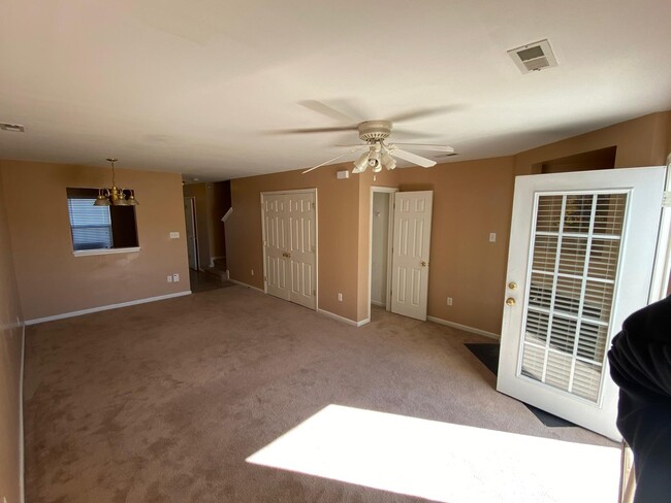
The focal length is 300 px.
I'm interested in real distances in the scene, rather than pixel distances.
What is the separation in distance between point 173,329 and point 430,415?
3454 millimetres

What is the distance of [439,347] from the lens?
143 inches

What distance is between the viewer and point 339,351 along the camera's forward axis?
353 centimetres

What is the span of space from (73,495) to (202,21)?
8.40 ft

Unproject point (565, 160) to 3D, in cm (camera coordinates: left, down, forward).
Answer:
(-262, -104, 344)

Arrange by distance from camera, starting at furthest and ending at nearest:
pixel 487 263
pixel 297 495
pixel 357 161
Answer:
pixel 487 263
pixel 357 161
pixel 297 495

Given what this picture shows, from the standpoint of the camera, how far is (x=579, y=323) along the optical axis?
7.61ft

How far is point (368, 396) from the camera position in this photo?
8.91ft

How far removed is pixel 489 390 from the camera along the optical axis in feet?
9.17

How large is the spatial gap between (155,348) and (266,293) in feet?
8.04

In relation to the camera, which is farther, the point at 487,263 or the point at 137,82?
the point at 487,263

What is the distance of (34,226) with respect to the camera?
13.9ft

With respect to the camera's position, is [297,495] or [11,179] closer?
[297,495]

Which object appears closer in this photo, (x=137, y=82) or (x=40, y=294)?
(x=137, y=82)

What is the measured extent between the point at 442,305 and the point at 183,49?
162 inches

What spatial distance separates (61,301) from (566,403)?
6320mm

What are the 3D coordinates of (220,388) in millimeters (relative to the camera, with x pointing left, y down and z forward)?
(1073, 1275, 2809)

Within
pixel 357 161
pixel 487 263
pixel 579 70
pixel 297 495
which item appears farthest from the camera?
pixel 487 263

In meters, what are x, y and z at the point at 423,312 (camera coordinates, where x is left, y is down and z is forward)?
(-1.32, 0.92, 4.50)

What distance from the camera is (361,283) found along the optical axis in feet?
13.9

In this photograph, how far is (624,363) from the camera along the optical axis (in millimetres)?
763

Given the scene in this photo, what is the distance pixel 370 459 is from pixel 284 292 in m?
3.68

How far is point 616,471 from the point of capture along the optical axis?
195 cm
